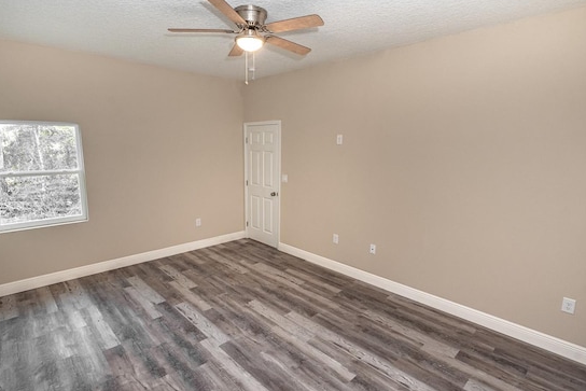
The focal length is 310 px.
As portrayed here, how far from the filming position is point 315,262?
436 centimetres

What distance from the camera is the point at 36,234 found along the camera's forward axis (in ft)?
11.2

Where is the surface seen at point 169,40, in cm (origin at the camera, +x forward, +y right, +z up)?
(305, -125, 157)

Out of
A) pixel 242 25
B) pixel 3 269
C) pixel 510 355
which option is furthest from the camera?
pixel 3 269

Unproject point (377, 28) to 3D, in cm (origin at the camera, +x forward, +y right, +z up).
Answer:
(271, 75, 148)

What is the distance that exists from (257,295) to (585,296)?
2855mm

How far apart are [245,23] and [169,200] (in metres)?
3.08

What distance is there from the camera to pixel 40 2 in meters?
2.23

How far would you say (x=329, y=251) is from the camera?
4185 mm

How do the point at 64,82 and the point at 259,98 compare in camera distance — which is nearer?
the point at 64,82

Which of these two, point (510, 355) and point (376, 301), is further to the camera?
point (376, 301)

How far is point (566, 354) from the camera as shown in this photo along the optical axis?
8.19 ft

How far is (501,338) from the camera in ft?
8.92

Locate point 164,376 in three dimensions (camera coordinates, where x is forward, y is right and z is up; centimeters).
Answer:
(221, -94, -132)

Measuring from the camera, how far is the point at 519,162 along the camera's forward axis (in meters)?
2.57

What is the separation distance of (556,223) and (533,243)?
0.23m

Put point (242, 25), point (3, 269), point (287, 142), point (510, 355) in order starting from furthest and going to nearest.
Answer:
point (287, 142) → point (3, 269) → point (510, 355) → point (242, 25)

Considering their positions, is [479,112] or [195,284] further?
[195,284]

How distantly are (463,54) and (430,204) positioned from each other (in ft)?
4.66

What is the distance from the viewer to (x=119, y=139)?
3.87 m

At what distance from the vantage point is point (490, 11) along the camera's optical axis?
2353 millimetres

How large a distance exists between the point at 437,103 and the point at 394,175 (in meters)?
0.82

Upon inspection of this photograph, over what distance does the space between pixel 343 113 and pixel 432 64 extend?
1.11 metres
